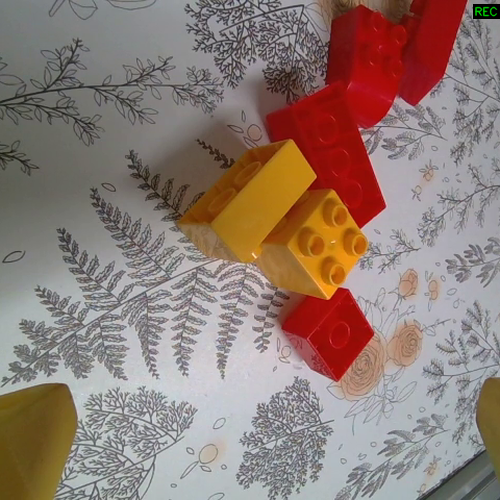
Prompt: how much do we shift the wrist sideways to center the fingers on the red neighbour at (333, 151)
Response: 26 mm to the right.

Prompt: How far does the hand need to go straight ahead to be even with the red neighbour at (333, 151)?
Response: Approx. 111 mm.

